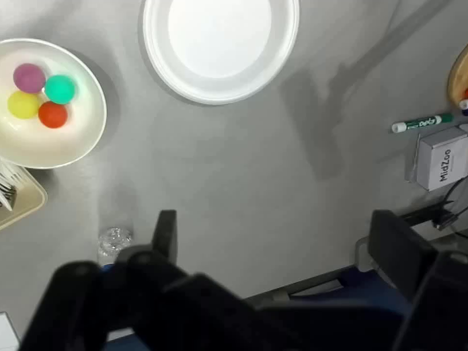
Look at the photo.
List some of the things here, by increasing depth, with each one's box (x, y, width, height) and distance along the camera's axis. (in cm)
colored ball: [13, 63, 33, 31], 46.9 cm
colored ball: [45, 75, 30, 29], 48.0 cm
colored ball: [7, 91, 32, 28], 48.7 cm
colored ball: [38, 101, 30, 27], 49.7 cm
white foam plate: [143, 0, 156, 105], 53.7 cm
clear plastic bottle: [98, 227, 34, 43], 64.8 cm
green marker: [391, 113, 63, 20], 66.2 cm

